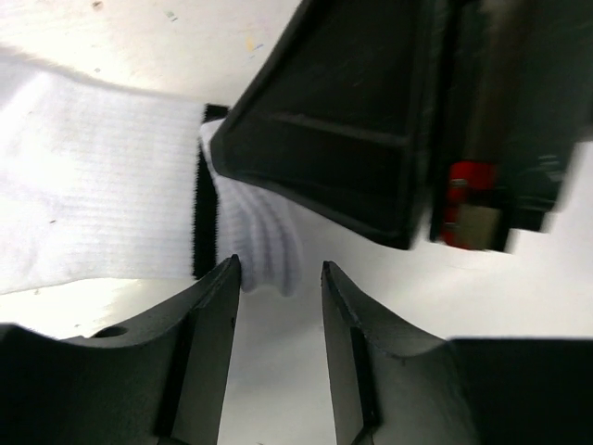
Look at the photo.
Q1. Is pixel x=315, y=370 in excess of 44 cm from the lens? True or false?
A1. False

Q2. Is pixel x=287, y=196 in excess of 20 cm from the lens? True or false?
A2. False

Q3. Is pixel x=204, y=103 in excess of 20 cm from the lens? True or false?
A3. False

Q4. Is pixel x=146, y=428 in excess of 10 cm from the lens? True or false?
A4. False

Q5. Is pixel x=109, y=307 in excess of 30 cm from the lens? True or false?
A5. False

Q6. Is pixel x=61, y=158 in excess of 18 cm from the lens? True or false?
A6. False

